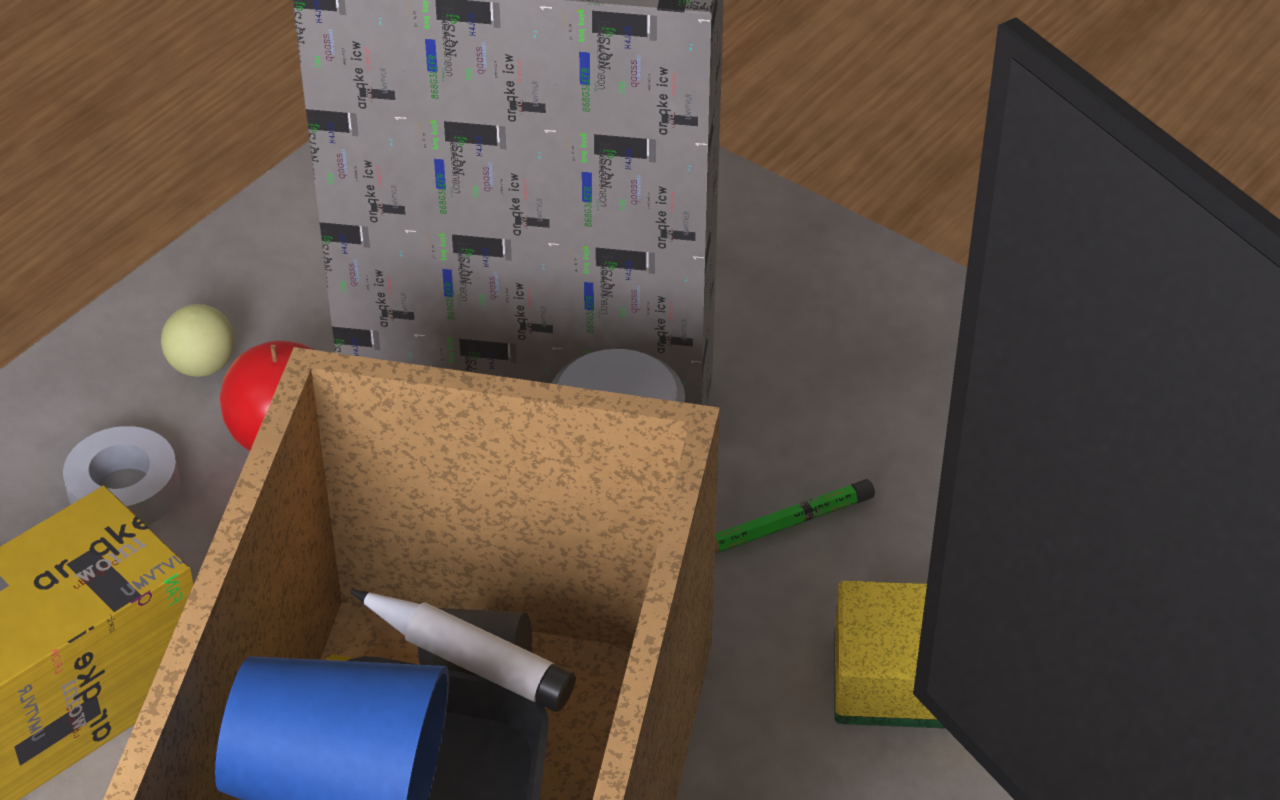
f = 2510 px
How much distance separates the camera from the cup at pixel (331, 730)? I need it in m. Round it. 1.0 meters
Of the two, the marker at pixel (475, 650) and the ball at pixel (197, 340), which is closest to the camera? The marker
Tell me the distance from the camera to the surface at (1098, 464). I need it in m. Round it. 0.9 meters
